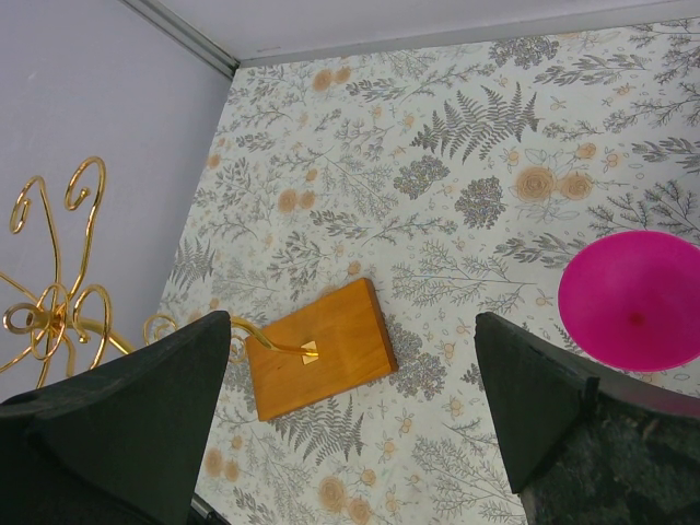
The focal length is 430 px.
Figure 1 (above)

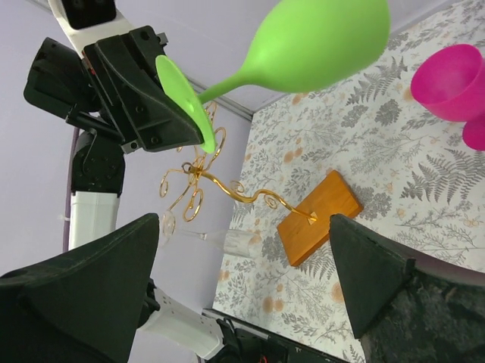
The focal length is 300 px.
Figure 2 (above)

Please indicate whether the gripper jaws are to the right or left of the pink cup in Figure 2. Left.
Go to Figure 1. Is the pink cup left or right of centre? Right.
